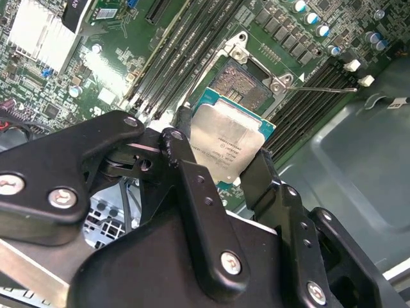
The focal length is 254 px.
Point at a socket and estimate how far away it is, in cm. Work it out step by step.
Pixel: (247, 87)
Opposite edges: (219, 71), (261, 106)
Apparent size = √((261 − 219)² + (106 − 71)²) = 55 px
True size ≈ 5.1 cm
Distance = focal length × true size ÷ apparent size = 254 × 5.1 ÷ 55 = 23.6 cm
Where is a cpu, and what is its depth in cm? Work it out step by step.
Pixel: (227, 134)
Opposite edges: (191, 118), (252, 158)
Apparent size = √((252 − 191)² + (158 − 118)²) = 73 px
True size ≈ 4.2 cm
Distance = focal length × true size ÷ apparent size = 254 × 4.2 ÷ 73 = 14.6 cm
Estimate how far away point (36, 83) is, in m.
0.23
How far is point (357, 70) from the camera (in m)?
0.21
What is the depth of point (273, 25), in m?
0.21
